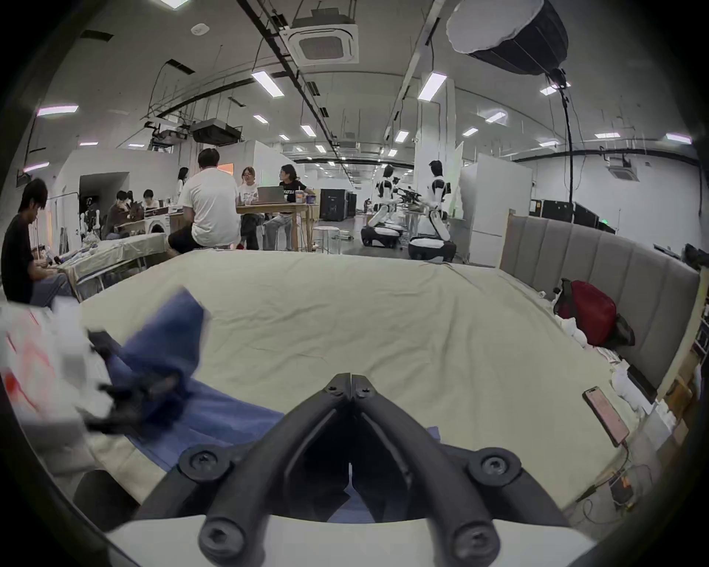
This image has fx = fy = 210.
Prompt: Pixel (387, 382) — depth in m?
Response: 0.32 metres

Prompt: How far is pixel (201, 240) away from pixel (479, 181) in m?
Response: 3.43 metres

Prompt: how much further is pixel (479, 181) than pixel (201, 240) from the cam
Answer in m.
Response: 1.13 metres

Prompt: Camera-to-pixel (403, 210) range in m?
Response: 3.67 metres

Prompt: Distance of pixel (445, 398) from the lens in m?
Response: 0.28 metres

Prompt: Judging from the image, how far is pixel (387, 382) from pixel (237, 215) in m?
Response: 1.83 metres

